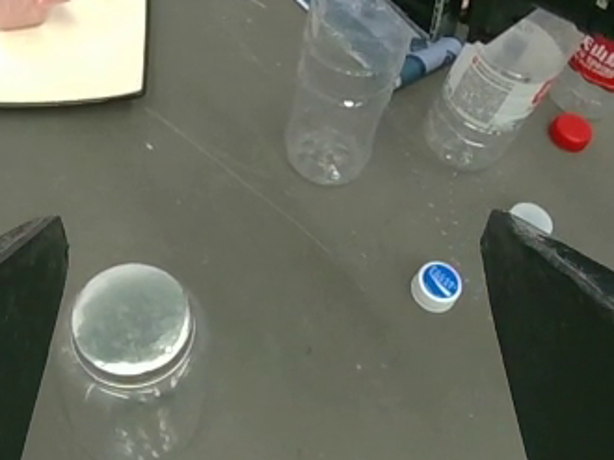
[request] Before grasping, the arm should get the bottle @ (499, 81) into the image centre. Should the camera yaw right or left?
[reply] right
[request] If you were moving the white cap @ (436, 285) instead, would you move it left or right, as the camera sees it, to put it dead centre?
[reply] left
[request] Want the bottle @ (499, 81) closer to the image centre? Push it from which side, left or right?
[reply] right
